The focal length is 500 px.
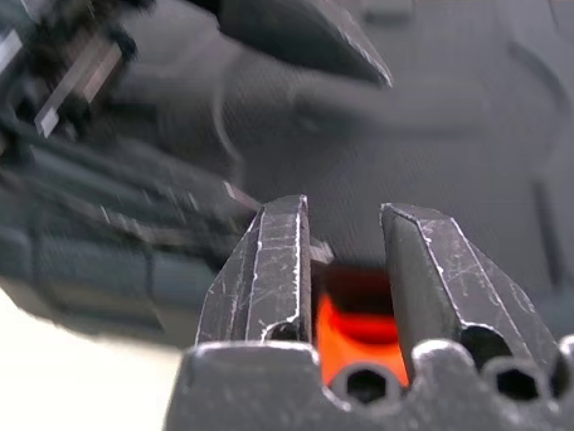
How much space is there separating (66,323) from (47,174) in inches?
2.50

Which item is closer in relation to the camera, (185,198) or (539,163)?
(185,198)

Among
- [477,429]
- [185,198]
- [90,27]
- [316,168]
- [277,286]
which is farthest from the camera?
[316,168]

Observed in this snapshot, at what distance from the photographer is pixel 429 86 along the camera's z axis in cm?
16.7

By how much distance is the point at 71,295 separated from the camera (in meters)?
0.141

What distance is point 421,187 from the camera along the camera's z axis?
144 mm

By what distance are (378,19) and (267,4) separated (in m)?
0.068

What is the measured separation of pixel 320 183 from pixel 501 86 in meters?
0.075

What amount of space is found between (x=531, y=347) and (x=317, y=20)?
0.343 ft

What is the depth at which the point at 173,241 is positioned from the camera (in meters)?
0.112

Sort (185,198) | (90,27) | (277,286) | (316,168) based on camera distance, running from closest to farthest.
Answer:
(277,286) → (185,198) → (90,27) → (316,168)

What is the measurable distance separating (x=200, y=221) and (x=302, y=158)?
0.054m

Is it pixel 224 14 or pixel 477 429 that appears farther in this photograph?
pixel 224 14

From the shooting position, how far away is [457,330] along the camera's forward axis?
0.214 ft

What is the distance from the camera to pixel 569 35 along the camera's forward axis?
0.588 feet

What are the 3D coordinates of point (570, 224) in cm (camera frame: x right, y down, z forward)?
(7.8, 0.3, 13.2)

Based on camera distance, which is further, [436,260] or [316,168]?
[316,168]

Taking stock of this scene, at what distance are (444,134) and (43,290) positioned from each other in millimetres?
127

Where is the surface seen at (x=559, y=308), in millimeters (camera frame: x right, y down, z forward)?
(68, 23, 121)

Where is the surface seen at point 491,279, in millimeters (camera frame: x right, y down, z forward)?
(30, 9, 72)

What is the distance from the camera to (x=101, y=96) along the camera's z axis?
0.137 metres

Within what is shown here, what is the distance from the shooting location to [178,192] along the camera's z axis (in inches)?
4.25

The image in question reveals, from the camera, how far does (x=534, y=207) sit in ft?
0.448
